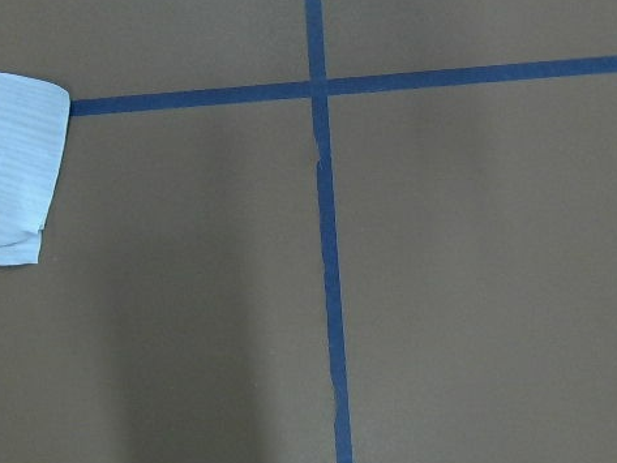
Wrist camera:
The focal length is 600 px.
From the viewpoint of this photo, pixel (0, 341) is 0.381 m away.
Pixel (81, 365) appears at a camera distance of 0.379 m.
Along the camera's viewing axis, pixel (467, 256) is 0.369 m out.
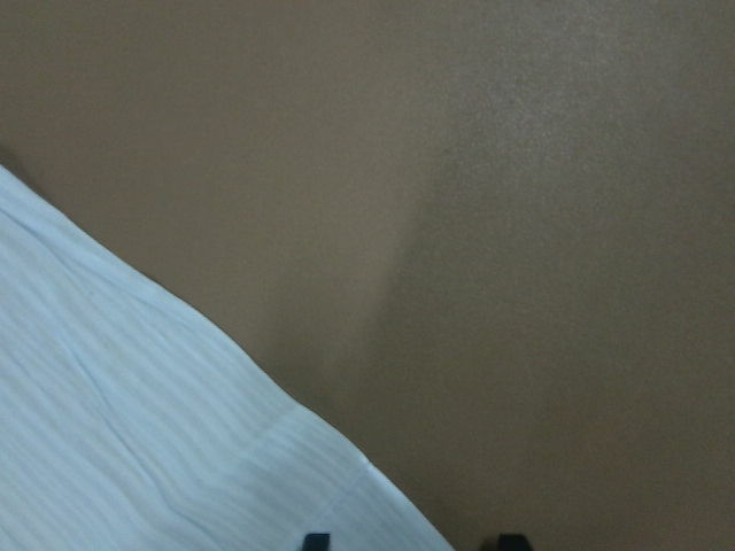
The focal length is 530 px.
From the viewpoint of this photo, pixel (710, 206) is 0.158 m away.
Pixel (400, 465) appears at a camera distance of 0.160 m.
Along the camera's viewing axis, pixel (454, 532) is 0.157 m out.
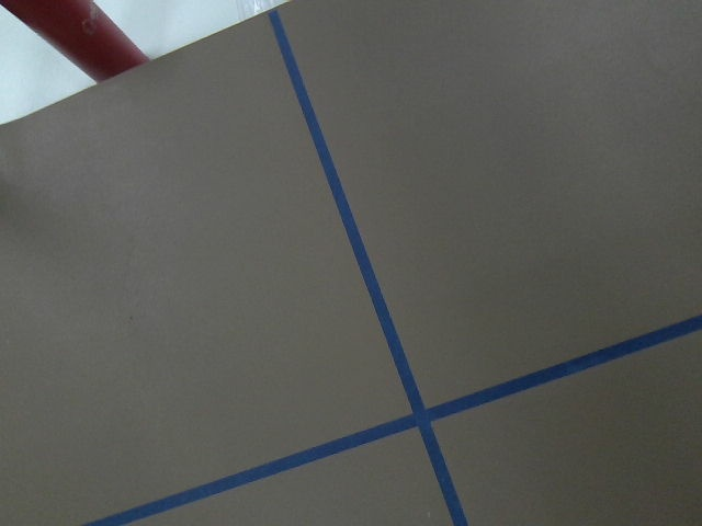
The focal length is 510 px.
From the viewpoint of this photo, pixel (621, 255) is 0.387 m away.
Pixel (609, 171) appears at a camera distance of 0.400 m.
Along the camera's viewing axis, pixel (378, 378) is 0.399 m out.
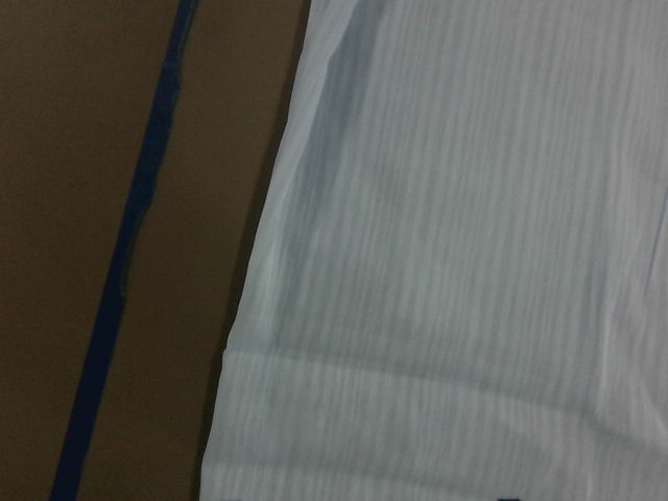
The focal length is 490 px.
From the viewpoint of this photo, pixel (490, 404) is 0.187 m away.
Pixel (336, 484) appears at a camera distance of 0.184 m.
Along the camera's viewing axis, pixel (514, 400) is 0.187 m out.
